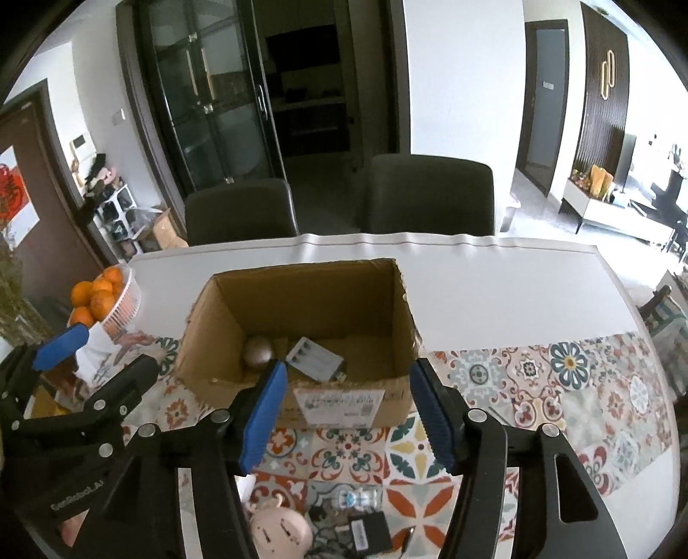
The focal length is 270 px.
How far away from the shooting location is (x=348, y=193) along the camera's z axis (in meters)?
2.210

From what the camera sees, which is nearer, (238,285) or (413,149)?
(238,285)

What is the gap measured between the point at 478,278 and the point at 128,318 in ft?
2.517

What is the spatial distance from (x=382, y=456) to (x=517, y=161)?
3.853m

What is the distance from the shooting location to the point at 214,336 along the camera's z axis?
30.4 centimetres

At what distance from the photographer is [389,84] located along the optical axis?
1.042m

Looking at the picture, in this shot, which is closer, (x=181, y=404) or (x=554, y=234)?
(x=181, y=404)

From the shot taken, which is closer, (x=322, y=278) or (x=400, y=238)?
(x=322, y=278)

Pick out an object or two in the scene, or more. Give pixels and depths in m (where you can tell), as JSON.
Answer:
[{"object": "pink alarm clock", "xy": [279, 533]}, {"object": "cardboard box", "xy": [301, 326], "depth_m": 0.380}, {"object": "desk", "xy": [494, 284], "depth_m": 0.453}, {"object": "metal ball", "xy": [256, 353], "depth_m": 0.362}]

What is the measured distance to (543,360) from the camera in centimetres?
33.5

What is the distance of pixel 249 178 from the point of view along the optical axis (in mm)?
1460

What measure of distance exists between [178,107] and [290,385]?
5.768ft

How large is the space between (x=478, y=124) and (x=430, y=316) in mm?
1175

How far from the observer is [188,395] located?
0.358 m

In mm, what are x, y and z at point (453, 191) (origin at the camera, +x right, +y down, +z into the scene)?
(295, -289, 655)

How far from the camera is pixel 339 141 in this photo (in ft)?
9.008

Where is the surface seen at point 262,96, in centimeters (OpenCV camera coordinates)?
(-44.3, -104.4, 104.4)

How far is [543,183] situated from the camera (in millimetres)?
2321
